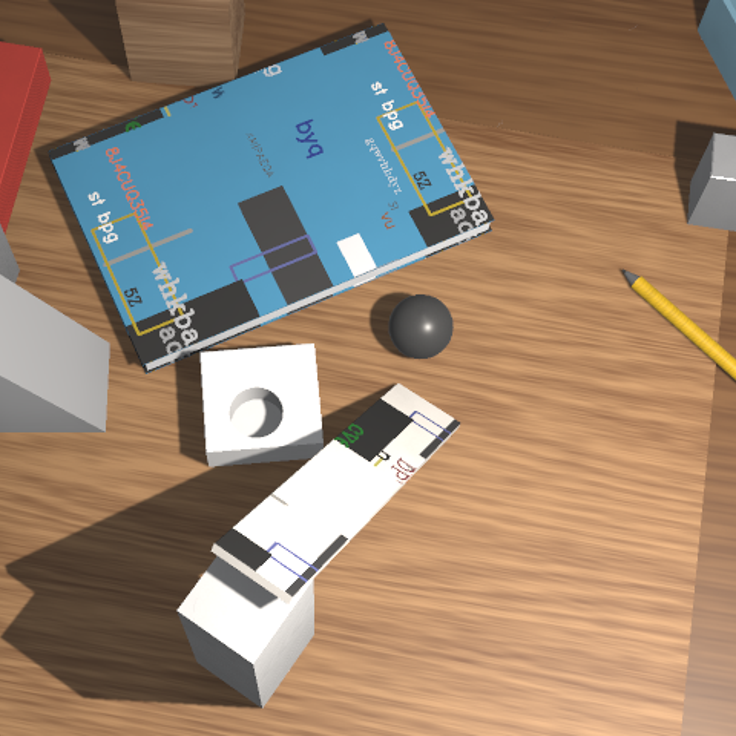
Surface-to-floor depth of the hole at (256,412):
2.0 cm
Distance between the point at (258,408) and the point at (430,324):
11.6 cm
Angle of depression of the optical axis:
68°
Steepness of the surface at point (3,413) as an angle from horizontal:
90°
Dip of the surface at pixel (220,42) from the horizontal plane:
90°
